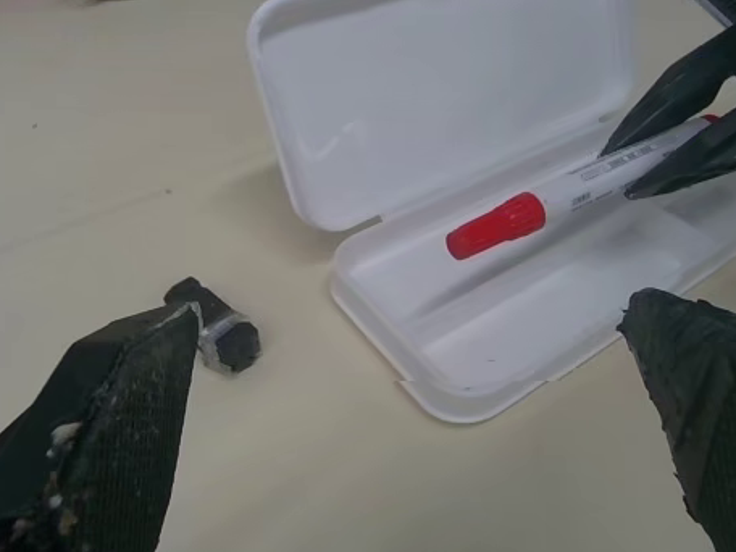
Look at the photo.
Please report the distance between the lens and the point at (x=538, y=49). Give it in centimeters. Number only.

29.1

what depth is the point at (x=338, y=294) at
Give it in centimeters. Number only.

24.6

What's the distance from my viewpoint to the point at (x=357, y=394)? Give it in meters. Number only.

0.220

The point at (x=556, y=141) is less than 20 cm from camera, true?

no

